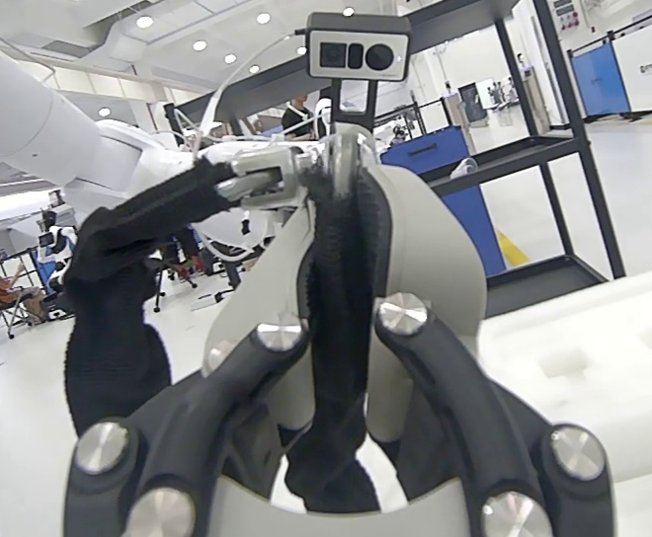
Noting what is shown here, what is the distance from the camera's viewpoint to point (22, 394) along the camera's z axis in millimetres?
3058

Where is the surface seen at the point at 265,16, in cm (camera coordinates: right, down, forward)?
(-91.6, -343.2, 611.8)

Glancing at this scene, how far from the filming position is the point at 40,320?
491.6cm

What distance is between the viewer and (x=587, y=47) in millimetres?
5170

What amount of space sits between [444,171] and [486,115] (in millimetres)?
4243

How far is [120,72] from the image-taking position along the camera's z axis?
6.10 m

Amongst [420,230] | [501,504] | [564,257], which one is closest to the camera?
[501,504]

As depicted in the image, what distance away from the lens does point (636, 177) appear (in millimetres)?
3126

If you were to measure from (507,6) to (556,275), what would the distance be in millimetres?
701

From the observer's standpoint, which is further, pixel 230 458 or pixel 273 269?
pixel 273 269

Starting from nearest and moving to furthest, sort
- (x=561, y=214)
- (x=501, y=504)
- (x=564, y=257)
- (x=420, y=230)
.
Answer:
1. (x=501, y=504)
2. (x=420, y=230)
3. (x=564, y=257)
4. (x=561, y=214)

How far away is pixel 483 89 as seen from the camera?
496.1 centimetres

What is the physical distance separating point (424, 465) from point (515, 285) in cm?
128.4

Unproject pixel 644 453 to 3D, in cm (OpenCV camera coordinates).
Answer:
(21.2, 12.6, 32.0)

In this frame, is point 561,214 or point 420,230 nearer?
point 420,230

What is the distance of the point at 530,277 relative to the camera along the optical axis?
50.90 inches

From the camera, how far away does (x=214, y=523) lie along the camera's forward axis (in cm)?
6.4

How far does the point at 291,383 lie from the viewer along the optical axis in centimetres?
9.2

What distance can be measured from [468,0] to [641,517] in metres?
0.84

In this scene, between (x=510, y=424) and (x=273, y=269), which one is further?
(x=273, y=269)

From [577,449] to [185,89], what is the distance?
277.74 inches

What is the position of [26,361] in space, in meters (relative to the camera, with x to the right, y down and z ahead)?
(-2.274, 0.688, 3.744)

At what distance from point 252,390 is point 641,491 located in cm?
34.3
